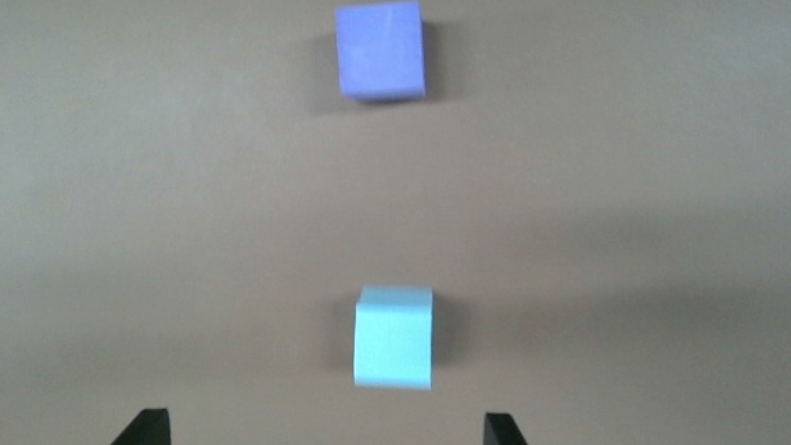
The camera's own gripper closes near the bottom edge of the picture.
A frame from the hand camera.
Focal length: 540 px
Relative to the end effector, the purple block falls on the right.
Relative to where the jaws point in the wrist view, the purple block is 16.0 centimeters up.
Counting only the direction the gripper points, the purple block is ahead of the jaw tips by 23.9 centimeters.
